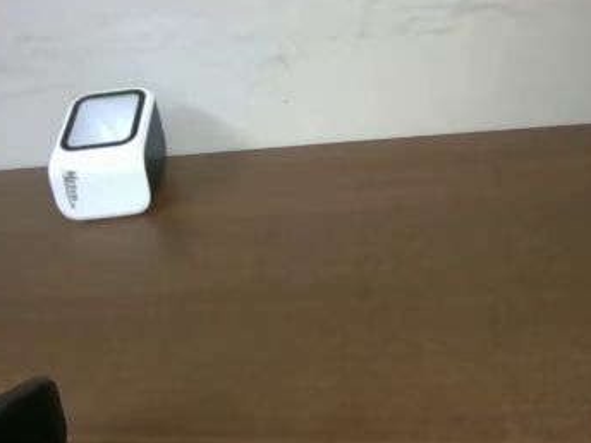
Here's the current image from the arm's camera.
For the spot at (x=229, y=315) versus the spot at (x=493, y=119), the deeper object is the spot at (x=493, y=119).
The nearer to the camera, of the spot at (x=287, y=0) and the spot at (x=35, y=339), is the spot at (x=35, y=339).
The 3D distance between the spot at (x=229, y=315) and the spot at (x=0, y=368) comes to 151 mm.
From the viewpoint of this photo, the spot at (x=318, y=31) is 568 mm away.
